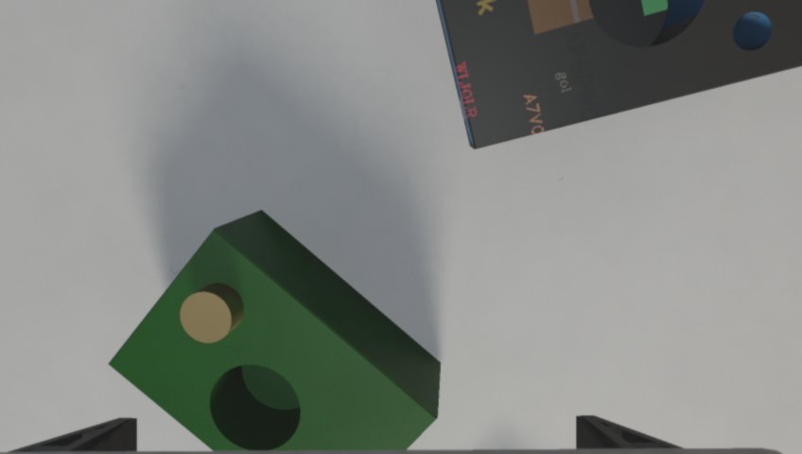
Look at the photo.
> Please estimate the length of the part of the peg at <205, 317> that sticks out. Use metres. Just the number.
0.009
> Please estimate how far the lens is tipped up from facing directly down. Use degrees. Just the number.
11
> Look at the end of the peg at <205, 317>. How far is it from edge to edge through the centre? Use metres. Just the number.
0.015
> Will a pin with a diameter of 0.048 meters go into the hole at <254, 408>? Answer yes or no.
no
